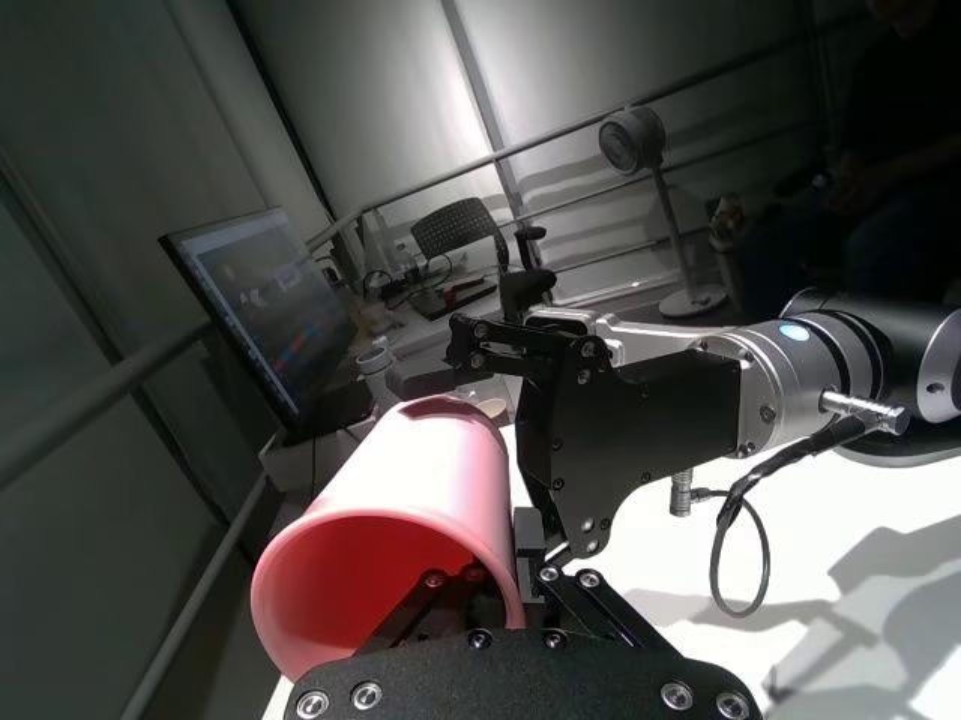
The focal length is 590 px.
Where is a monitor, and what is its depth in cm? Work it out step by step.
Pixel: (272, 321)
Edges: (219, 222), (327, 382)
Apparent size = √((327 − 219)² + (382 − 222)²) = 193 px
Actual size ≈ 36.4 cm
Distance from the camera = focal length × actual size / apparent size = 590 × 36.4 / 193 = 111.3 cm
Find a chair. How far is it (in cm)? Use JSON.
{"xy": [458, 231], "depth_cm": 281.8}
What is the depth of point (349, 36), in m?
2.970
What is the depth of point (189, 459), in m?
1.329
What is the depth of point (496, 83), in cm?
298.7
